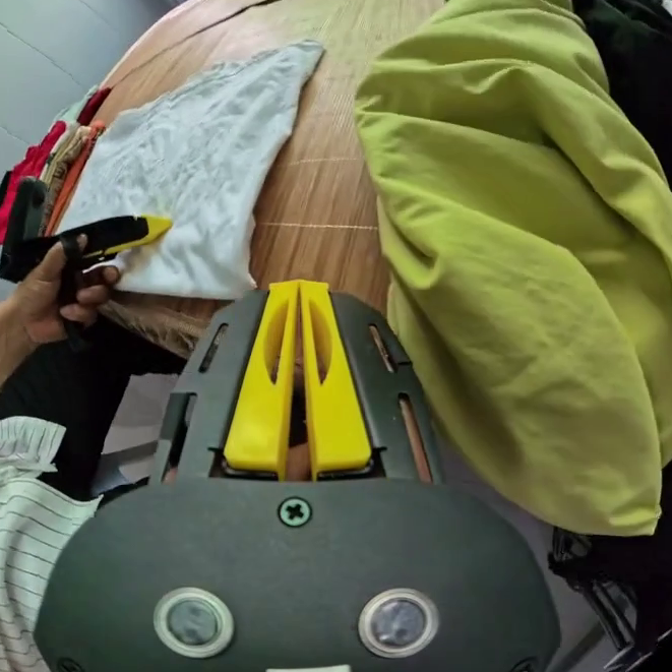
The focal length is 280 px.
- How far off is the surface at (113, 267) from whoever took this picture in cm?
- 26.0 cm
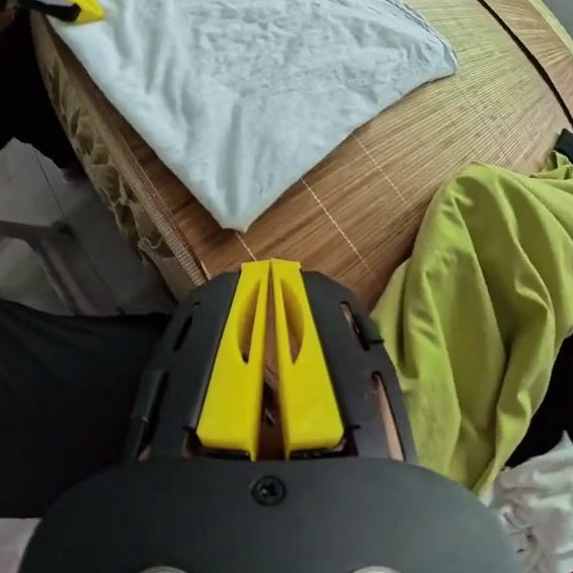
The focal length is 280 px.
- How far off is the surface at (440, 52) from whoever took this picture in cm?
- 24.0 cm
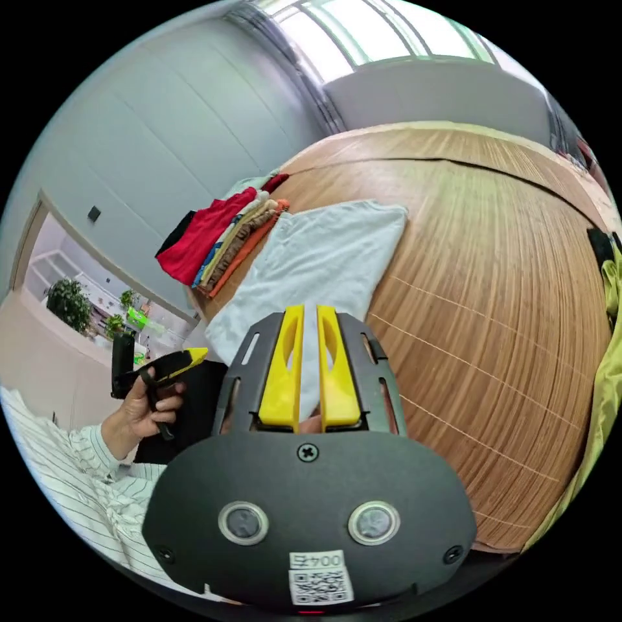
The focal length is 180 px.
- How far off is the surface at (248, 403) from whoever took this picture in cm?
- 6.2 cm
